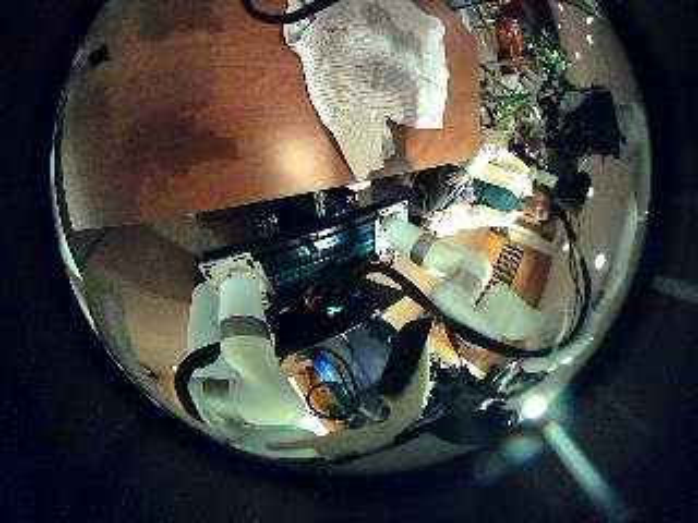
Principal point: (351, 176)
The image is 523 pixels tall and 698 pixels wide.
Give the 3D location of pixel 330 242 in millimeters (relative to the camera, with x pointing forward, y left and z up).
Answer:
(406, 54, -172)

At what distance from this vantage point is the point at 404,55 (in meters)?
0.314

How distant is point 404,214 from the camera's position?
0.527 m

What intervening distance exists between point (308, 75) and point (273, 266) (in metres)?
0.404

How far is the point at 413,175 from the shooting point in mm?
1572

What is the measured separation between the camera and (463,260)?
0.301 m

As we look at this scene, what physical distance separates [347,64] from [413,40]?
23.6cm

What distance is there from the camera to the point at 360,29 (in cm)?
24.7

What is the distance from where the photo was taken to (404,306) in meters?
2.428

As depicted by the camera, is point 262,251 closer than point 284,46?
No

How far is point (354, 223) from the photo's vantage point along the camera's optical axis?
0.437 meters

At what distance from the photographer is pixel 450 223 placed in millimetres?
914

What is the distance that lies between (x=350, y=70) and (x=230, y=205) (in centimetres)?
30.3

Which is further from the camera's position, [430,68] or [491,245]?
[491,245]

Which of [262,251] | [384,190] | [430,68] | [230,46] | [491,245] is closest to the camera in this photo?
[230,46]

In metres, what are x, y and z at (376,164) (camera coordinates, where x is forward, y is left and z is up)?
(0.334, -0.050, 0.024)

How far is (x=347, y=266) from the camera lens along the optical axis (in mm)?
460

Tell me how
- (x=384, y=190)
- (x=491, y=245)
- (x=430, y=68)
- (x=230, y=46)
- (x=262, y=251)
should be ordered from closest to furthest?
1. (x=230, y=46)
2. (x=262, y=251)
3. (x=430, y=68)
4. (x=384, y=190)
5. (x=491, y=245)

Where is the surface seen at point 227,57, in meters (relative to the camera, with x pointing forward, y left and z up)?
(0.169, 0.182, 0.174)

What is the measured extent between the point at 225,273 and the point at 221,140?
28.1 centimetres

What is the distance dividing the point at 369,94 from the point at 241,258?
427 millimetres

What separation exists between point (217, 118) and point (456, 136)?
66.4cm

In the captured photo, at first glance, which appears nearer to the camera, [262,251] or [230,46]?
[230,46]
